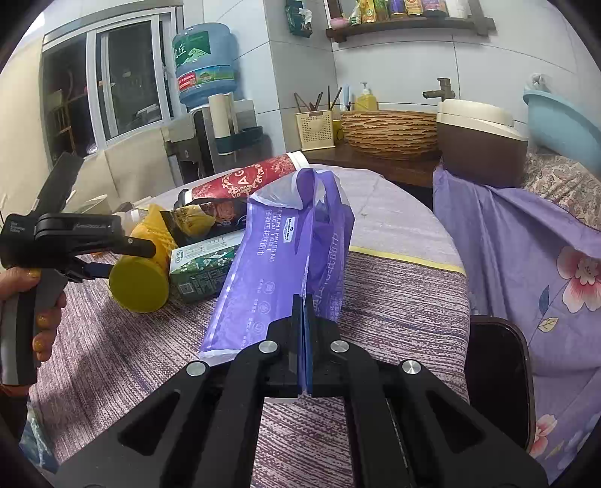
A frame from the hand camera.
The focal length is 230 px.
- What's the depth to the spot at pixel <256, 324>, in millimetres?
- About 125 millimetres.
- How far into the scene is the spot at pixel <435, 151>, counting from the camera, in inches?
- About 21.5 inches.
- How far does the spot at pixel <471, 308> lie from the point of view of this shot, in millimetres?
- About 449 millimetres.
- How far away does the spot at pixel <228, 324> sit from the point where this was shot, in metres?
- About 0.127 metres.
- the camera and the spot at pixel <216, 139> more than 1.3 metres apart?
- No.
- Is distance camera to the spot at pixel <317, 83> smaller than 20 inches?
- No.
